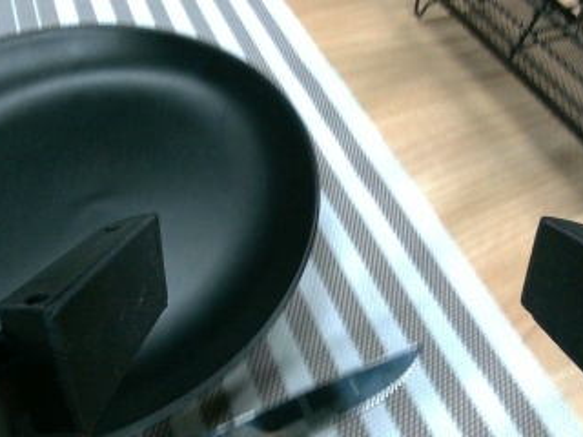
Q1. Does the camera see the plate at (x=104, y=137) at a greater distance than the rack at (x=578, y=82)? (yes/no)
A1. No.

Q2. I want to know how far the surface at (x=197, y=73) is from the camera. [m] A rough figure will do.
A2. Estimated at 0.22m.

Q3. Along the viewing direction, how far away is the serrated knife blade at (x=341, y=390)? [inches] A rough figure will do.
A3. Around 6in.

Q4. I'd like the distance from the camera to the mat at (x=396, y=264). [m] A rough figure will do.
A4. Maybe 0.19m.

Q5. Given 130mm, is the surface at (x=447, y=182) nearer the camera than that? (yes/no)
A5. No.

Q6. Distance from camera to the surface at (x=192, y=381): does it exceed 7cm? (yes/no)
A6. Yes.

